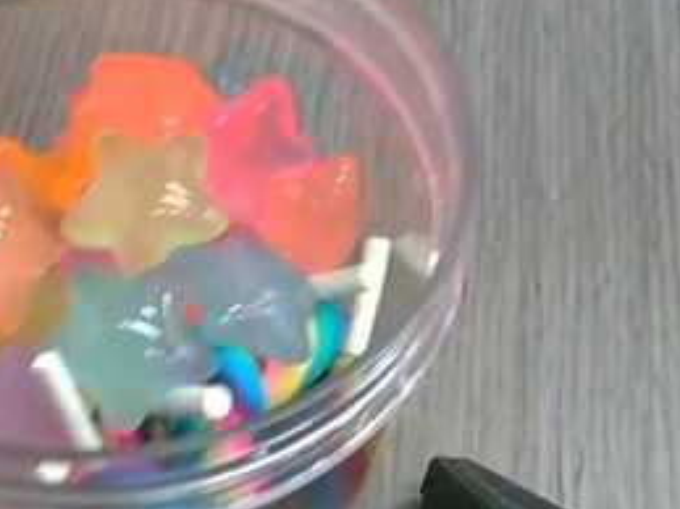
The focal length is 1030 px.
Along the camera's viewing axis, the spot at pixel <584, 502> is 0.161 m out.
The depth of the spot at pixel <560, 27> is 0.218 m.
The Euclidean distance from the spot at pixel <676, 489> to the spot at pixel <584, 502> measures 0.014 m.
Measured from the camera, the spot at pixel <101, 129> is 0.139 m away.
